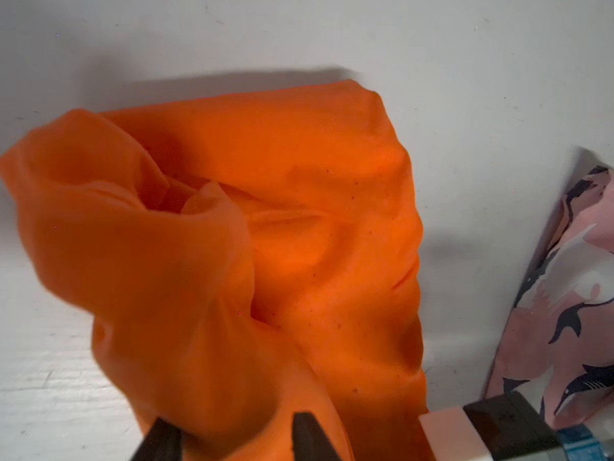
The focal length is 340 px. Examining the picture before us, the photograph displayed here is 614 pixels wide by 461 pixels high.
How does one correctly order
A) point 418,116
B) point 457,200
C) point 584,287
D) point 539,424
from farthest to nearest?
1. point 584,287
2. point 457,200
3. point 418,116
4. point 539,424

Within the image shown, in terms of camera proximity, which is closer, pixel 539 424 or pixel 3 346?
pixel 3 346

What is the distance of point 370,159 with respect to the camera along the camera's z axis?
0.589 feet

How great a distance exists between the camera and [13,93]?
0.363 ft

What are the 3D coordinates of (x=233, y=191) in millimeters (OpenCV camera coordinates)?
(-34, -16, 152)

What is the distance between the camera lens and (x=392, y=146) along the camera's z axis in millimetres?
187

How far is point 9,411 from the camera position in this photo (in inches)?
4.85

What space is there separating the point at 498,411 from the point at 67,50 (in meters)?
0.23

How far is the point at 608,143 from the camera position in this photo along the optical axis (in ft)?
1.15

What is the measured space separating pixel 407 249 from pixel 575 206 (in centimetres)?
18.8

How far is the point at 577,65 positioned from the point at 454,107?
136mm

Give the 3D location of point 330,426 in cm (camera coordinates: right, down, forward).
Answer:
(0.9, 8.5, 16.4)

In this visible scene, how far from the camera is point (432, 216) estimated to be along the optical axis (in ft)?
0.80

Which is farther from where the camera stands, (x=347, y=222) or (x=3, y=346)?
(x=347, y=222)

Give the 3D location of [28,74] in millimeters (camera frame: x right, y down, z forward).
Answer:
(-105, -56, 113)

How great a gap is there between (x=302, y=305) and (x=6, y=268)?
0.13m

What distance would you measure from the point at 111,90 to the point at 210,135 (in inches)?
1.75

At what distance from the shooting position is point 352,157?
17.4 centimetres

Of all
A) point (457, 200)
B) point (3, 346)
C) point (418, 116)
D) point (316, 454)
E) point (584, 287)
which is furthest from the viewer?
point (584, 287)

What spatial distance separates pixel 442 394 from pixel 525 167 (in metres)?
0.17

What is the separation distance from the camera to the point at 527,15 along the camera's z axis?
266mm

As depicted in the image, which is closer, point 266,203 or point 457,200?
point 266,203

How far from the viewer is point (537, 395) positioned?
35.5 cm
